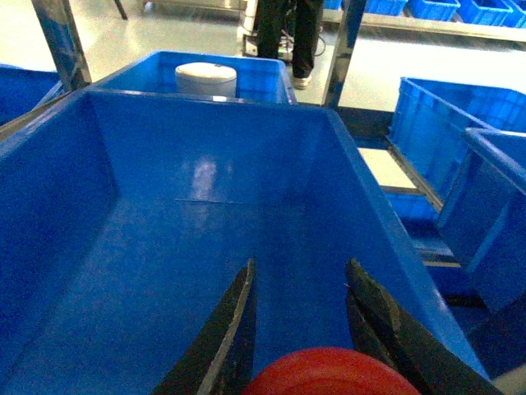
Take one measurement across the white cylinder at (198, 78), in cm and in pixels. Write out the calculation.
Actual size ≈ 13.8 cm
Endpoints: (175, 77), (236, 81)
Apparent size = √((236 − 175)² + (81 − 77)²) = 61 px
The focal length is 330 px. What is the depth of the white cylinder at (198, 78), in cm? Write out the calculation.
Distance from the camera = focal length × actual size / apparent size = 330 × 13.8 / 61 = 74.7 cm
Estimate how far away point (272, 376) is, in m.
0.065
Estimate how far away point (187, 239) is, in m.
0.474
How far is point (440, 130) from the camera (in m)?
0.675
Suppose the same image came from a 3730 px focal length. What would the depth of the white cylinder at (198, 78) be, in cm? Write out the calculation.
Distance from the camera = focal length × actual size / apparent size = 3730 × 13.8 / 61 = 843.8 cm
